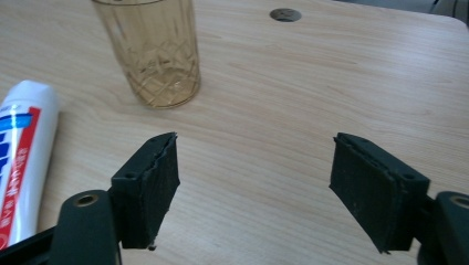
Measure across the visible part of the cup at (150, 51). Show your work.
Real size ≈ 7.1 cm
Opposite edges: (115, 55), (197, 47)
Apparent size = √((197 - 115)² + (55 - 47)²) = 82 px
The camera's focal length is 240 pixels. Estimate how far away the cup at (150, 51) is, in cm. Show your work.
Distance from the camera = focal length × real size / apparent size = 240 × 7.1 / 82 = 20.8 cm
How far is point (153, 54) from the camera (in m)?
0.200
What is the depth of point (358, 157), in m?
0.081
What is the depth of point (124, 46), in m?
0.195
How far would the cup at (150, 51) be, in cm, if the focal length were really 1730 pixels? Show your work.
Distance from the camera = focal length × real size / apparent size = 1730 × 7.1 / 82 = 149.8 cm
